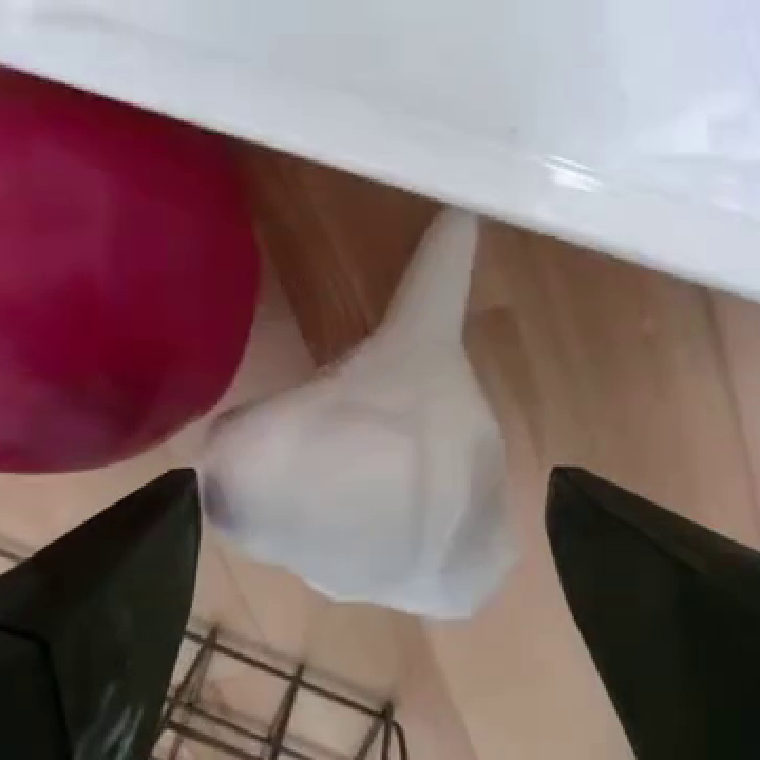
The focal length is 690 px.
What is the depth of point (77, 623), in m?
0.065
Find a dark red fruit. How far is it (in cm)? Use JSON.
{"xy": [51, 262], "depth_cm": 9.2}
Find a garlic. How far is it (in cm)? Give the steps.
Position in the image: (376, 476)
Edges: (205, 445), (492, 409)
Apparent span = sqrt((492 - 205)^2 + (445 - 409)^2) = 289 px
True span: about 4.6 cm
Depth = focal length * true span / apparent span = 690 * 4.6 / 289 = 11.0 cm
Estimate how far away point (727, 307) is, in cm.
12.6
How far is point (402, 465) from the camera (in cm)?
10.4
